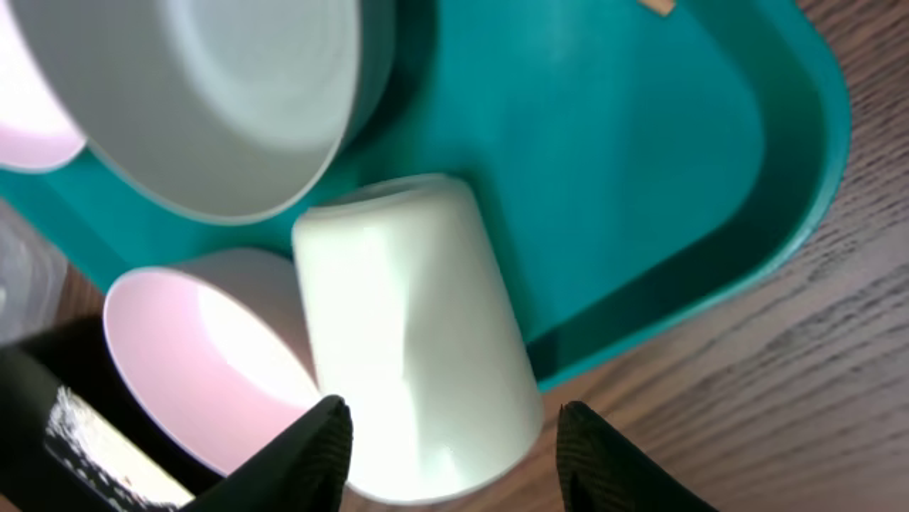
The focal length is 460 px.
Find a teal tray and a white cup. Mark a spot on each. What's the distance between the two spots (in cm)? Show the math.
Teal tray: pixel (639, 130), depth: about 13.8 cm
White cup: pixel (415, 336), depth: about 12.8 cm
Difference across the image: about 8.9 cm
Depth difference = 13.8 - 12.8 = 1.0 cm
Distance = sqrt(difference across the image^2 + depth difference^2) = sqrt(8.9^2 + 1.0^2) = 9.0 cm
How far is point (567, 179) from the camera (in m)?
0.152
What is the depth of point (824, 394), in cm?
15.7
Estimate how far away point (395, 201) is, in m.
0.125
